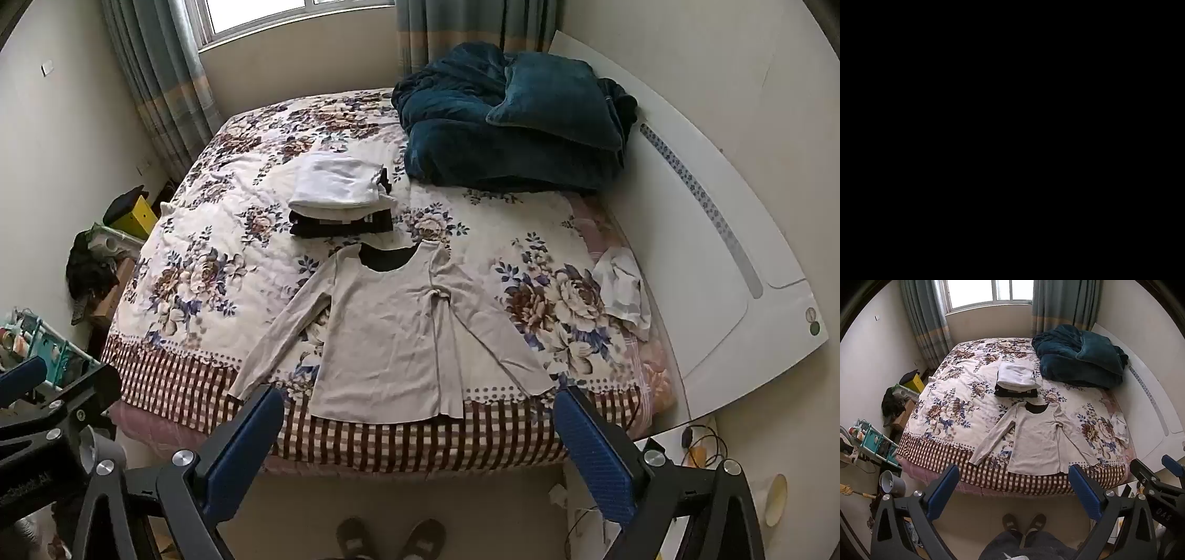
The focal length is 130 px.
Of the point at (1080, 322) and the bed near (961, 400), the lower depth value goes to the bed near (961, 400).
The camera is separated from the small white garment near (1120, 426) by 73.4 cm.
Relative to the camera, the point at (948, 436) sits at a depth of 72.2 cm.
